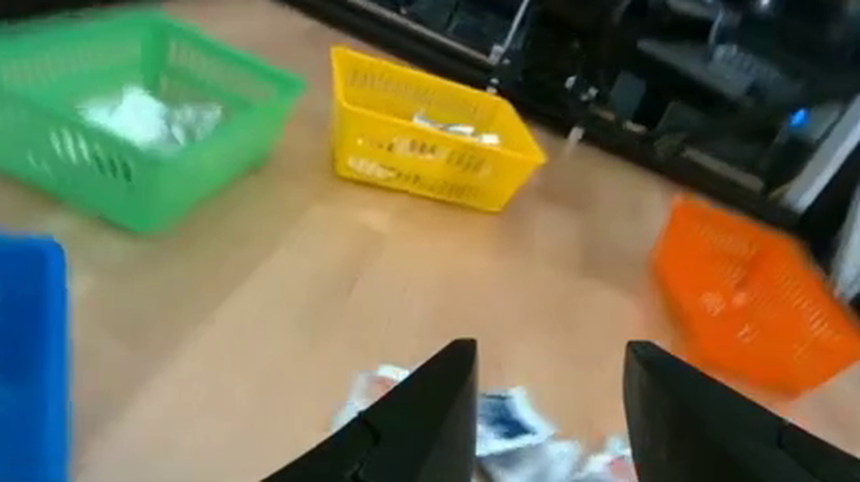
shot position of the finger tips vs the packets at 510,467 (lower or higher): higher
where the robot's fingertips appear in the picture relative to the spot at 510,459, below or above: above
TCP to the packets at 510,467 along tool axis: 0.13m
